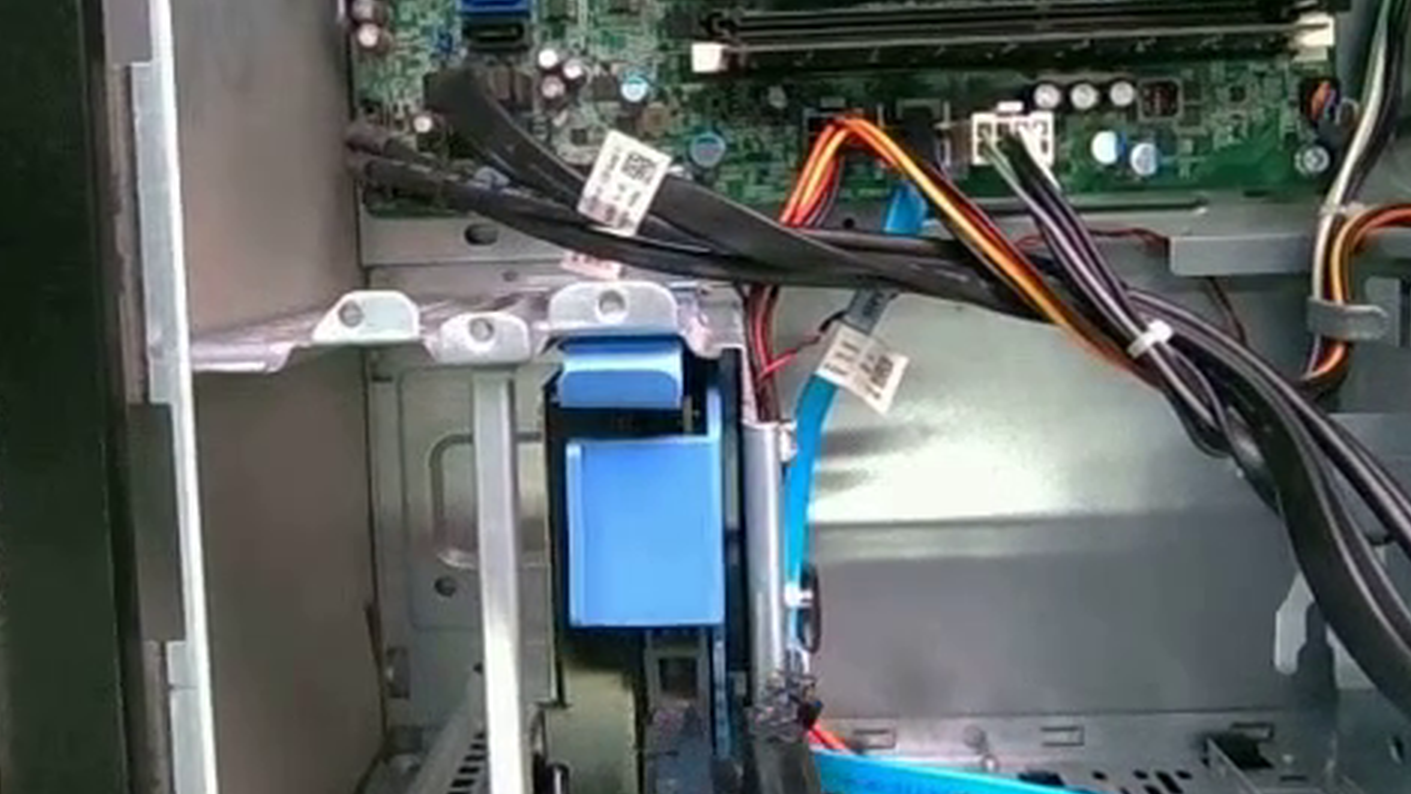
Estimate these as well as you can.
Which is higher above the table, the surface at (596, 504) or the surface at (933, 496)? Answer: The surface at (596, 504)
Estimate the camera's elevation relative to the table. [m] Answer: About 0.316 m
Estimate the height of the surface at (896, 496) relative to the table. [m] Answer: About 0.000 m
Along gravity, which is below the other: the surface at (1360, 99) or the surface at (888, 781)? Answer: The surface at (1360, 99)
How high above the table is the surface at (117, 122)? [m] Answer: About 0.169 m
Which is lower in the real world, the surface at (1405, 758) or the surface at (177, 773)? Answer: The surface at (1405, 758)
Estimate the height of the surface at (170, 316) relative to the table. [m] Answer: About 0.166 m
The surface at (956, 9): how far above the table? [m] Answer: About 0.023 m
